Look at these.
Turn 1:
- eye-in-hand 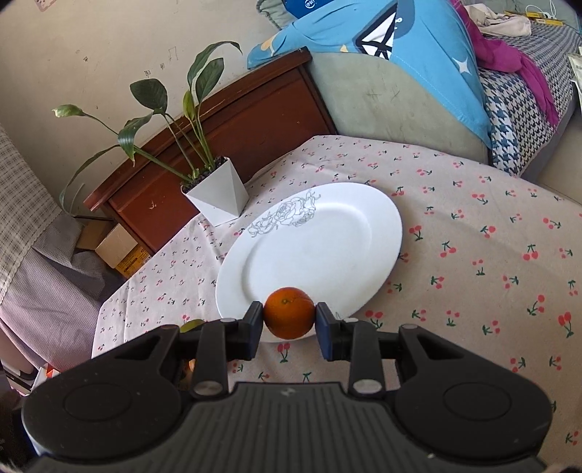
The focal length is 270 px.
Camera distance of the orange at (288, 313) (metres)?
0.128 meters.
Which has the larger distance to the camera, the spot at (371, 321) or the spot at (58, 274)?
The spot at (58, 274).
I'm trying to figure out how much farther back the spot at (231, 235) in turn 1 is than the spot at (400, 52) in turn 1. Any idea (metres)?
0.131 meters.
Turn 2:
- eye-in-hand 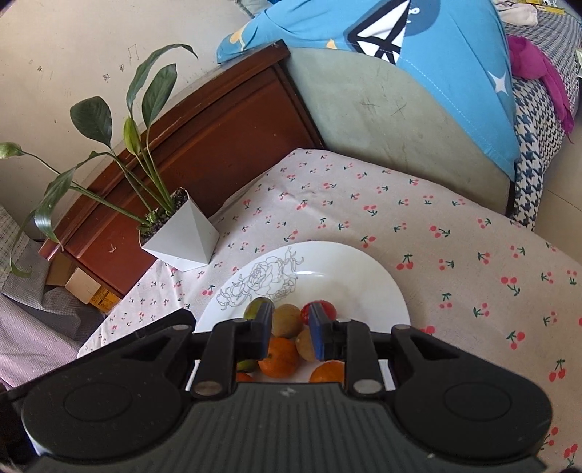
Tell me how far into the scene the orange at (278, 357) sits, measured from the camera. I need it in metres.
0.181 meters.
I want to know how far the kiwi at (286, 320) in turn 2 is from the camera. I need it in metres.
0.202 meters.
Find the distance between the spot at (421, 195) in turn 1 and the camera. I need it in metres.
0.250 meters.
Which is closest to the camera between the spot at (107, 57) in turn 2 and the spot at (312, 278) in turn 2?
The spot at (312, 278) in turn 2.
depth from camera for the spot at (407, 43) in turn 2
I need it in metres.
0.172 meters.
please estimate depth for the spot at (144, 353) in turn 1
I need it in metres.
0.074 meters.
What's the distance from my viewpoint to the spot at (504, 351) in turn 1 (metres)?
0.122 meters.
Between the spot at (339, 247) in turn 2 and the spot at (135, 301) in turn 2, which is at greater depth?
The spot at (135, 301) in turn 2.
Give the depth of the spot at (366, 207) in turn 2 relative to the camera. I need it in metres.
0.270 meters.
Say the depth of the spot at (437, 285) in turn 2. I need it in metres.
0.181 meters.
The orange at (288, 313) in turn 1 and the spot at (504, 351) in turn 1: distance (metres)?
0.144 meters.
